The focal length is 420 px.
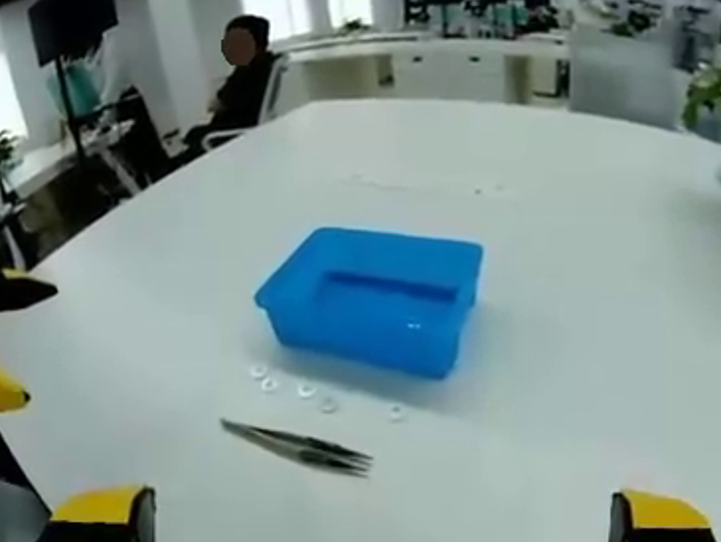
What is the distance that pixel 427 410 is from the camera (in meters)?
0.284

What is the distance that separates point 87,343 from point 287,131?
703 millimetres

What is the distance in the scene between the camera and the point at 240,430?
0.289 meters

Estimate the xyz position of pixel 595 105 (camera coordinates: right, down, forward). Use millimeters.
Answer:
(864, -628, 1293)

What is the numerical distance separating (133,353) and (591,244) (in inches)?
20.02

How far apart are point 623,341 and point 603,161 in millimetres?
438

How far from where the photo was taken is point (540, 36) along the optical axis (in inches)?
133.92

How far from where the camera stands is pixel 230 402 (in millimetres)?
313

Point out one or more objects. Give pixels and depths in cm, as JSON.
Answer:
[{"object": "white table", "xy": [631, 361], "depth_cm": 28.3}, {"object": "blue rectangular plastic container", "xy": [370, 297], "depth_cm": 39.1}]

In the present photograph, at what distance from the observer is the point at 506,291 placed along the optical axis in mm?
378

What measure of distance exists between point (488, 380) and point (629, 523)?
0.234 metres

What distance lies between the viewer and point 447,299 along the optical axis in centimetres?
37.4

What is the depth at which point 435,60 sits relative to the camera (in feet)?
7.869

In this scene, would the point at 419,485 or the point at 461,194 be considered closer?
the point at 419,485

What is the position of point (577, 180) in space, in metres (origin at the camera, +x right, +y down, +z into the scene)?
(0.323, -0.138, 0.556)

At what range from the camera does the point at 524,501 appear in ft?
0.700

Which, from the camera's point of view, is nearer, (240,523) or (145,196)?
(240,523)

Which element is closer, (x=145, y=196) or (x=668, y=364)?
(x=668, y=364)
